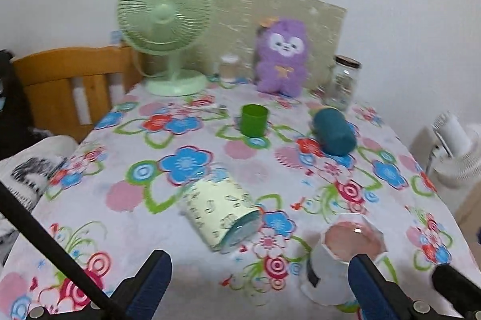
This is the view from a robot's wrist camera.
Which way would a fan aimed from the teal cup @ (335, 135) at the green desk fan push the air, right or left as seen by the camera?
left
After swapping the positions of the purple plush toy and the green desk fan in an editor, which side of the purple plush toy is the green desk fan on, left or right?
right
Judging sizes from this photo as if everything were the same distance away, would you underestimate or overestimate the size of the purple plush toy relative to the pale yellow patterned cup @ (222, 213)?
underestimate
If a list named the purple plush toy as the bulky one and the small green cup @ (254, 119) as the compact one, would the list contain an error?
no
Does reaching the purple plush toy with the camera take a longer move than reaching the pale yellow patterned cup @ (222, 213)?
yes
